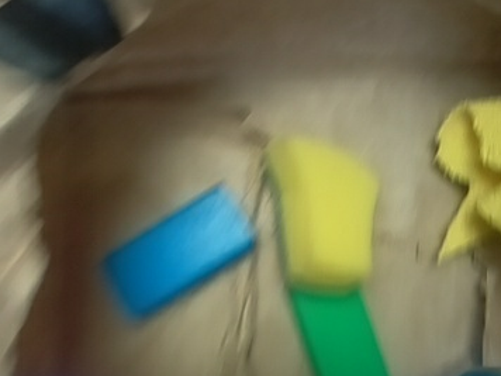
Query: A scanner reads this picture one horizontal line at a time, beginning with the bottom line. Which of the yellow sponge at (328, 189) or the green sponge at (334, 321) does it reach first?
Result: the green sponge
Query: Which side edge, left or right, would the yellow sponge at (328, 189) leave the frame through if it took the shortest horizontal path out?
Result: right
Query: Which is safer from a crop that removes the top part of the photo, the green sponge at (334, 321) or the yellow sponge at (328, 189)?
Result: the green sponge
